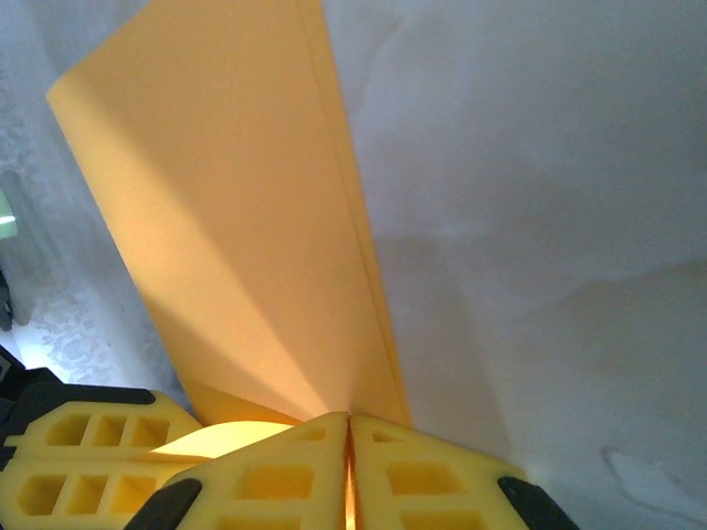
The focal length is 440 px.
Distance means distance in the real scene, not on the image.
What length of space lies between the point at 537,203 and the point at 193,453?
120 millimetres

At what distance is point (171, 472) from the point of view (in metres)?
0.125

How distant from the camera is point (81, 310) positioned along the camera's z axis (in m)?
0.239

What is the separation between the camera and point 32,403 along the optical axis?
13.6 centimetres

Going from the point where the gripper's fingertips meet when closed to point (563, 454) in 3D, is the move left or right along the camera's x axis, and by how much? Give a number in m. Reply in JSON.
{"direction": "right", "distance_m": 0.029}

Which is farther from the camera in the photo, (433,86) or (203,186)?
(203,186)

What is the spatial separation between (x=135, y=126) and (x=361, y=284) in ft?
0.259

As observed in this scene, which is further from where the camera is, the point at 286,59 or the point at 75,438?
the point at 75,438

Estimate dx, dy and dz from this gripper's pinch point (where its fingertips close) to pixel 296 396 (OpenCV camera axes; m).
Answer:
(-0.014, -0.004, 0.012)

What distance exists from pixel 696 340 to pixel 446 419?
39 mm

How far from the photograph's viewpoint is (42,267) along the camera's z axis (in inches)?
10.92

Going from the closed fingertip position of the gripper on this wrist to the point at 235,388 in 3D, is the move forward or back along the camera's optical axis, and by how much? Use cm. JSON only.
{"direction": "forward", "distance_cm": 3.4}

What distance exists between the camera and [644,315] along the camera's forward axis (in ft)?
0.156

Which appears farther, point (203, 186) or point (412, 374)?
point (203, 186)

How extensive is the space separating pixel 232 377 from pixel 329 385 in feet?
0.144

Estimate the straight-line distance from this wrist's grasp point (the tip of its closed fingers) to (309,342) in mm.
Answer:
22

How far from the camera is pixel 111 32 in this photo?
0.361ft

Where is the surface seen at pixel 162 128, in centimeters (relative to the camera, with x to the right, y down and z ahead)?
(-4.6, -3.4, 10.4)

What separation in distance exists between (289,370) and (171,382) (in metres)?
0.090

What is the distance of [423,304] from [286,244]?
0.033 meters

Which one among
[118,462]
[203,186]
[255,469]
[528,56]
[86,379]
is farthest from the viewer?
[86,379]

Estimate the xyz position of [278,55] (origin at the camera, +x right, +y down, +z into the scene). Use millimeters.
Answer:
(-12, -36, 72)

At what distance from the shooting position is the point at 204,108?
91 mm

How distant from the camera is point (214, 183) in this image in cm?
9.7

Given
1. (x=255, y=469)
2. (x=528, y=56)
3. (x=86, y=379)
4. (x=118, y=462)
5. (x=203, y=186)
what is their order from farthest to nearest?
(x=86, y=379) > (x=118, y=462) > (x=203, y=186) > (x=255, y=469) > (x=528, y=56)

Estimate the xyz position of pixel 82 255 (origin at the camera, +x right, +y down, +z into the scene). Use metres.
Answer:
(-0.126, -0.007, 0.199)

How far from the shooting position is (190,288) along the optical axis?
0.124m
